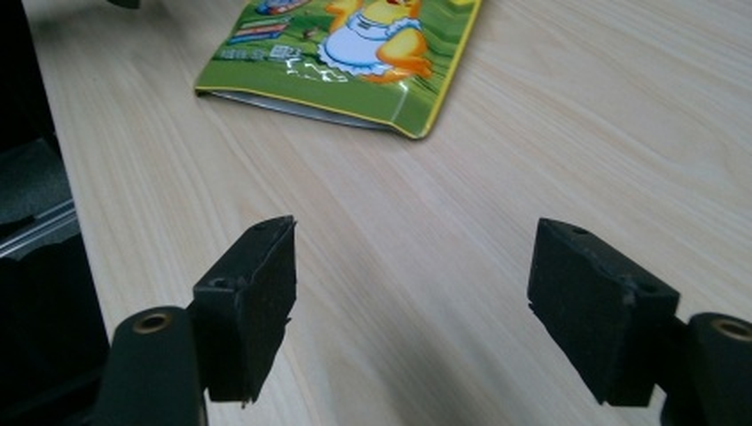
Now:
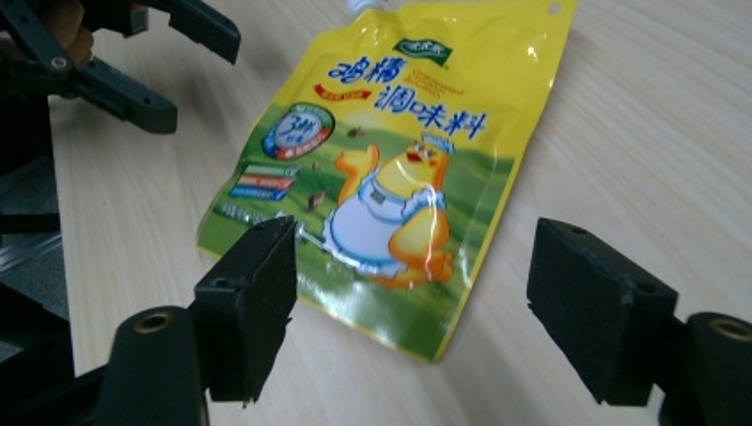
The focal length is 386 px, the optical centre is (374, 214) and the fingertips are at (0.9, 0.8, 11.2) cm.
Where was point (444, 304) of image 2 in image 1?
[425, 94]
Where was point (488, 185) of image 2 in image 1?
[455, 20]
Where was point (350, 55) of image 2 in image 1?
out of view
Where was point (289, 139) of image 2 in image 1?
[281, 2]
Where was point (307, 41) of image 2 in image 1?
out of view
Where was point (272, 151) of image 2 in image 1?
[265, 11]
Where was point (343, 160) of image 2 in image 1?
[331, 6]
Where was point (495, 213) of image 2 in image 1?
[462, 38]
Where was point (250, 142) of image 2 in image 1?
[246, 10]
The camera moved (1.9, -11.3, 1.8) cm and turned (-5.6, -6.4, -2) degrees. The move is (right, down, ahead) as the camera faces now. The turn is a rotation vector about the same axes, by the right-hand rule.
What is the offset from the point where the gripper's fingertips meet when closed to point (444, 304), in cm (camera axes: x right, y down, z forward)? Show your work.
In image 1: (425, 94)
Lens distortion: small
With the camera's turn undone = (425, 94) rotated by (5.6, 6.4, 2) degrees = (478, 51)
Disparity in y = 51 - 304 = -253 px
Pixels from centre = 51 - 214 = -163 px
Depth = (focal length * move down - pixels from centre * move ahead) / disparity = (386 * (-11.3) - (-163) * 1.8) / (-253) = (-4361.8 - (-293.4)) / (-253) = -4068.4 / (-253) = 16.1 cm
Right of the camera = (x - centre x) * depth / focal length = (444 - 374) * 16.1 / 386 = 2.9 cm
Down from the camera = (y - centre y) * depth / focal length = (304 - 214) * 16.1 / 386 = 3.8 cm
Offset = (right, down, depth) - fingertips = (2.9, 3.8, 16.1) - (0.9, 0.8, 11.2) = (2.0, 3.0, 4.9) cm
Between the fingers? no
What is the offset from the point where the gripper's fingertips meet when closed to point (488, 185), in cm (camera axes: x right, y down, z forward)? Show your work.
In image 1: (455, 20)
Lens distortion: small
With the camera's turn undone = (455, 20) rotated by (5.6, 6.4, 2) degrees = (516, -33)
Disparity in y = -33 - 185 = -218 px
Pixels from centre = -33 - 214 = -247 px
Depth = (focal length * move down - pixels from centre * move ahead) / disparity = (386 * (-11.3) - (-247) * 1.8) / (-218) = (-4361.8 - (-444.6)) / (-218) = -3917.2 / (-218) = 18.0 cm
Right of the camera = (x - centre x) * depth / focal length = (488 - 374) * 18.0 / 386 = 5.3 cm
Down from the camera = (y - centre y) * depth / focal length = (185 - 214) * 18.0 / 386 = -1.4 cm
Offset = (right, down, depth) - fingertips = (5.3, -1.4, 18.0) - (0.9, 0.8, 11.2) = (4.4, -2.2, 6.8) cm
Between the fingers? no
